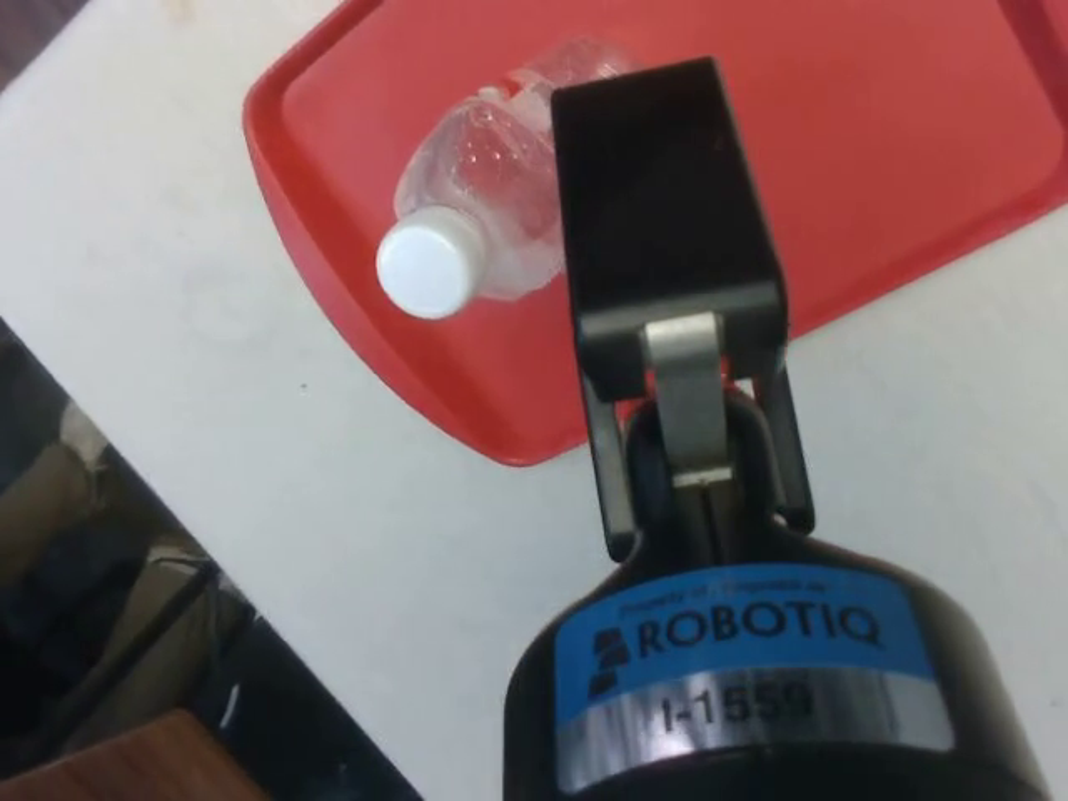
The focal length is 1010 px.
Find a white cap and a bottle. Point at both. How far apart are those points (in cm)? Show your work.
White cap: at (431, 254), depth ≈ 30.6 cm
Bottle: at (476, 204), depth ≈ 33.6 cm
Offset across the image ≈ 2.5 cm
Depth offset = 33.6 - 30.6 = 3.0 cm
Straight-line distance = √(offset across the image² + depth offset²) = √(2.5² + 3.0²) = 3.9 cm
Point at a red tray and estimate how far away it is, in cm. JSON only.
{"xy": [903, 124], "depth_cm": 46.0}
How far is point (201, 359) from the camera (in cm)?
64.2
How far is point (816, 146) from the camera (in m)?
0.475
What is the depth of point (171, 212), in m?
0.597
